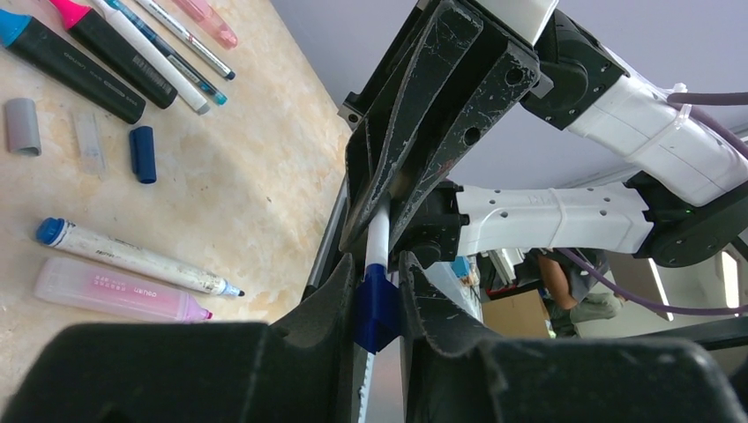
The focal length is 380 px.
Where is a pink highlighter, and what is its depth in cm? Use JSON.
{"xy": [76, 284], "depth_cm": 19.7}
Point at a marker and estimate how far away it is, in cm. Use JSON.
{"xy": [29, 40], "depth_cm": 21.6}
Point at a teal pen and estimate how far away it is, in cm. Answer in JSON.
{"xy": [177, 61], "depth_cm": 32.5}
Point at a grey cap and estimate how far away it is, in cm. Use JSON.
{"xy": [22, 123], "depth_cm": 20.3}
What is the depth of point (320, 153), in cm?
51.5
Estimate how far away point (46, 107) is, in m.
0.23
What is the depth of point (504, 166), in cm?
72.7
